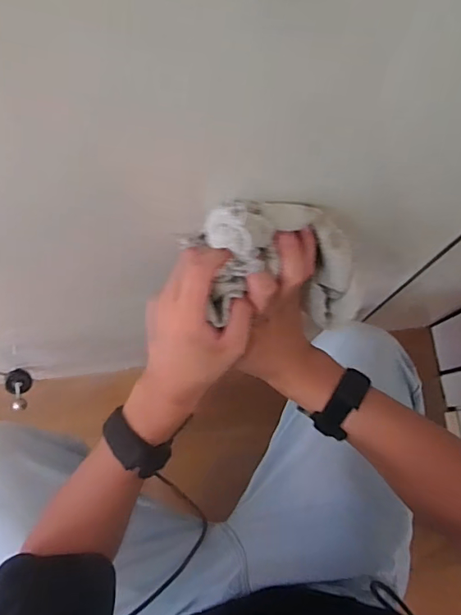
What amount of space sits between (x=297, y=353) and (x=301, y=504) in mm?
207

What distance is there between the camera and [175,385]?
0.380 m

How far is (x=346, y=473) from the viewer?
539mm

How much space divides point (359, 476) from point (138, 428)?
0.935ft

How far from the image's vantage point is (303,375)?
1.431 ft

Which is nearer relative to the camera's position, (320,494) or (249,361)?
(249,361)

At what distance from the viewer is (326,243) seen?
1.184 ft

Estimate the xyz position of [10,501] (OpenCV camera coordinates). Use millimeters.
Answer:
(-248, 217, 528)

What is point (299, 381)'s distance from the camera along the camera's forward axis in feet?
1.425

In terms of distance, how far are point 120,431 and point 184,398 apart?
0.061m

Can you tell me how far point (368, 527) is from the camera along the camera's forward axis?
0.508m

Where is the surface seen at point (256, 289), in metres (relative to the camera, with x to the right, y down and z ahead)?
(0.019, -0.013, 0.364)

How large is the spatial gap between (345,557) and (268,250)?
13.91 inches

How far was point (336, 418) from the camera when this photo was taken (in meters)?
0.417

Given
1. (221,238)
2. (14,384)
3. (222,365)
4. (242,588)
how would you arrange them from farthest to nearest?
1. (14,384)
2. (242,588)
3. (222,365)
4. (221,238)

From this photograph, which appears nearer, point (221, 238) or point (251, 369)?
point (221, 238)

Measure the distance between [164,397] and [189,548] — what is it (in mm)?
238

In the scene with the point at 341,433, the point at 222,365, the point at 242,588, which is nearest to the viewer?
the point at 222,365

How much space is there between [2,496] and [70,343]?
0.986 feet

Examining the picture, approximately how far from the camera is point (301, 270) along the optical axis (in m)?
0.365

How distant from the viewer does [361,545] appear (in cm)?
49.9

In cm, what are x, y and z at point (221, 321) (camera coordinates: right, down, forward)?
(-0.6, 1.0, 36.5)

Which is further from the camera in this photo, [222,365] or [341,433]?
[341,433]
